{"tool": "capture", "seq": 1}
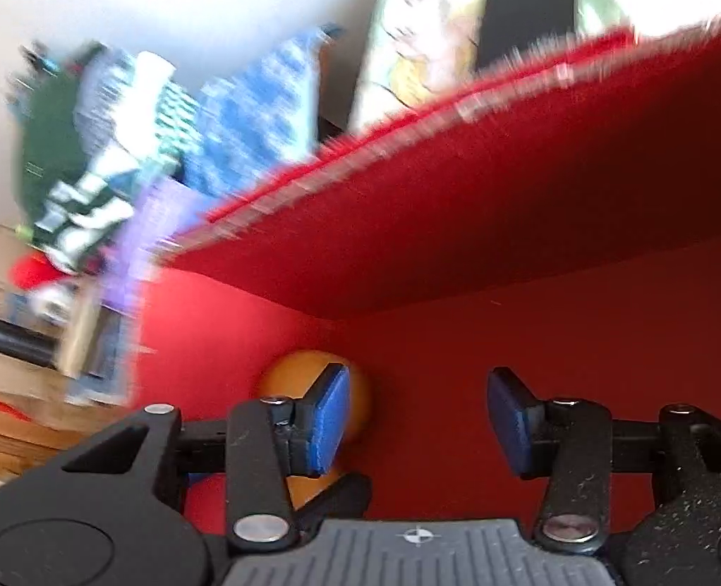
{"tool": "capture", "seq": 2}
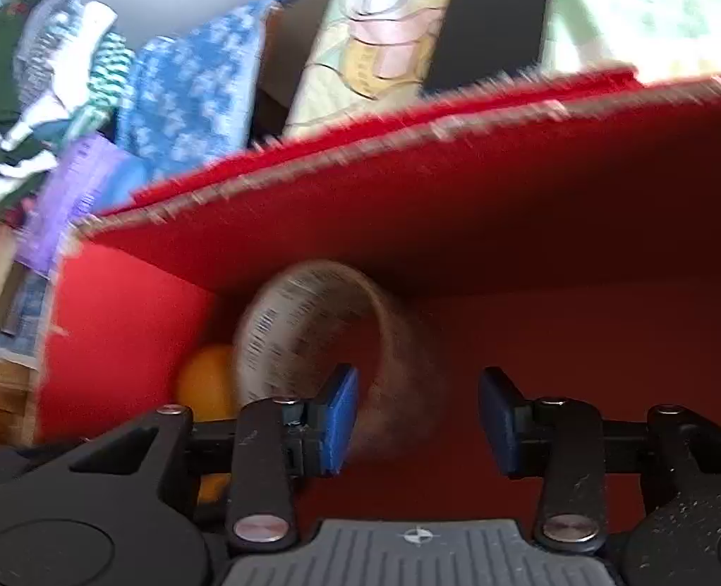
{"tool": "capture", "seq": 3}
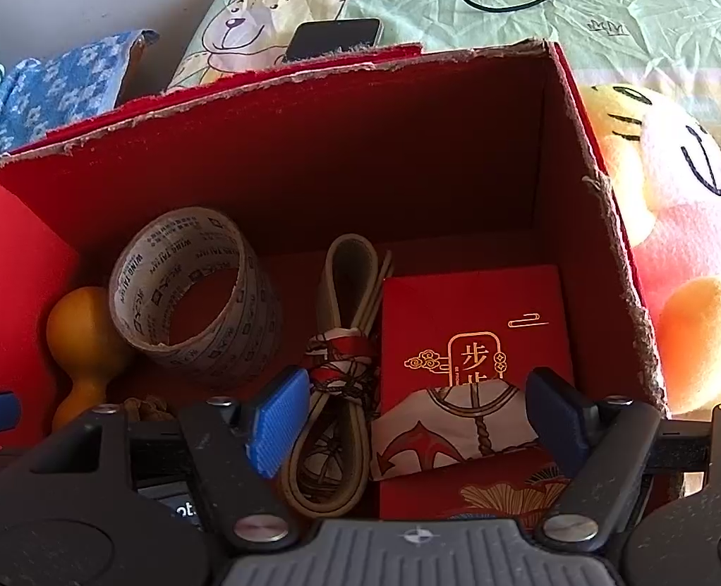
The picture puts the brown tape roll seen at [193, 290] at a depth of 310 mm.
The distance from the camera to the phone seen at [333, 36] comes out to 384 mm.
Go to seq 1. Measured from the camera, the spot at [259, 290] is 286 mm away.
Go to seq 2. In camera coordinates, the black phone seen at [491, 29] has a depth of 279 mm.
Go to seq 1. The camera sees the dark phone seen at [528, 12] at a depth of 281 mm.
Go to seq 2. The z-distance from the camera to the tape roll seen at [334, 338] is 275 mm.
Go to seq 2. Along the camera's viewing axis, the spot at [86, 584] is 45 mm out.
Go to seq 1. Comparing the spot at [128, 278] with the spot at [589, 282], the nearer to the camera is the spot at [589, 282].
